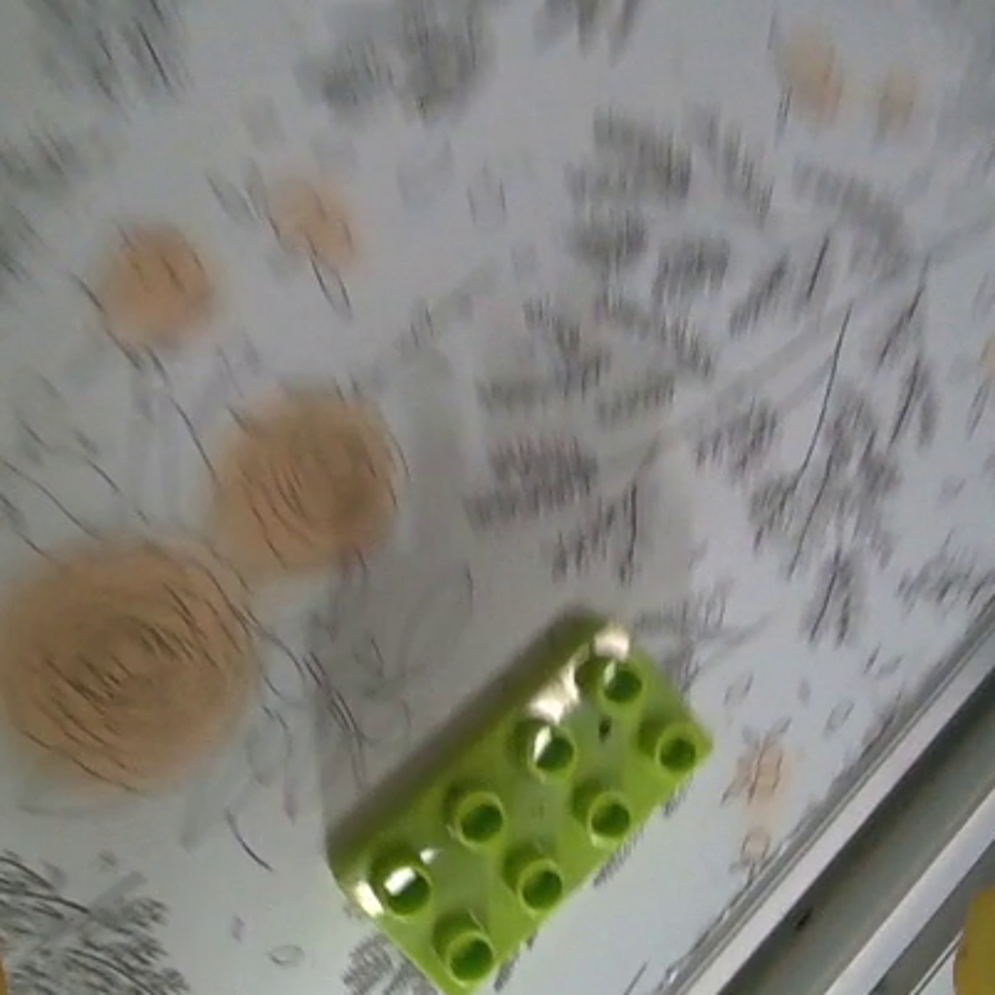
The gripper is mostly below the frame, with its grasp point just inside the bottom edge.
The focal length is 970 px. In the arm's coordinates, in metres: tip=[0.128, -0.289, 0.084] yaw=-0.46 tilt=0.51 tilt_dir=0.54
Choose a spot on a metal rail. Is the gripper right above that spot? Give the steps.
Metal rail: at (946, 815)
Spot straight below the gripper: (350, 792)
Gap right in the picture ≈ 0.122 m
Gap up in the picture ≈ -0.015 m
Picture right, in the arm's axes = (cos(yaw), sin(yaw)) = (cos(-0.46), sin(-0.46)) = (0.896, -0.444)
Picture up, in the arm's axes = (-sin(yaw), cos(yaw)) = (0.444, 0.896)
Move = gap right × picture right + gap up × picture up = 0.122 × (0.896, -0.444) + (-0.015) × (0.444, 0.896) = (0.103, -0.068) m
New position = tip + move = (0.128, -0.289) + (0.103, -0.068) = (0.231, -0.357) m
Length of the move = √(0.103² + (-0.068)²) = 0.123 m
Lined up (within 0.02 m)? 0.123 ≥ 0.02, so no
